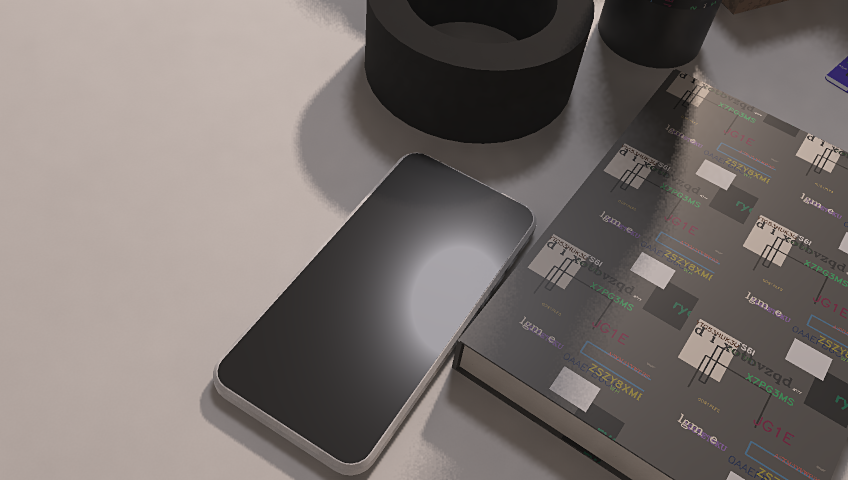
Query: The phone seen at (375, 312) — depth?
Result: Around 33.8cm
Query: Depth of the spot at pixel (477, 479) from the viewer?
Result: Around 30.7cm
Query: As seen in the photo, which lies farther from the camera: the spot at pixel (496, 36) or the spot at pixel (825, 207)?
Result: The spot at pixel (496, 36)
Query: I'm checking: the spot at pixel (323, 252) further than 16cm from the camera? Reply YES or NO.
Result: YES
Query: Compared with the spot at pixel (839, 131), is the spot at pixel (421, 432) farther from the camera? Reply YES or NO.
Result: NO
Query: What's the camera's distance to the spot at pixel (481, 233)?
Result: Around 36.7cm
